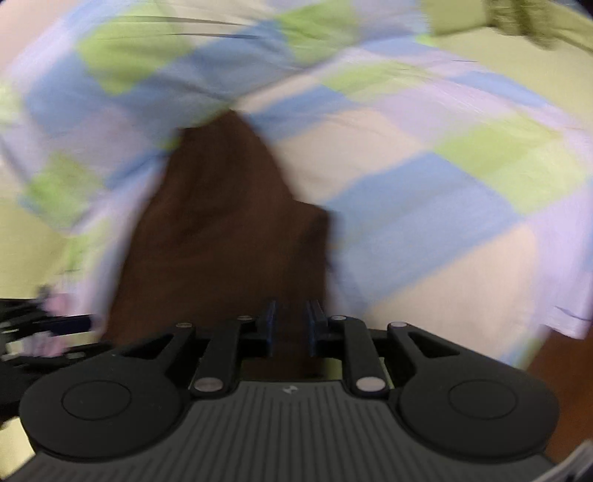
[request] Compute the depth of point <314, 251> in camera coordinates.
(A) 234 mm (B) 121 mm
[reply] A
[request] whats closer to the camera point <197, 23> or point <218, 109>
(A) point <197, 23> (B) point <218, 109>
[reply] A
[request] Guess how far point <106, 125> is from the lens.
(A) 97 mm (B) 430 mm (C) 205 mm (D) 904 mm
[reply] B
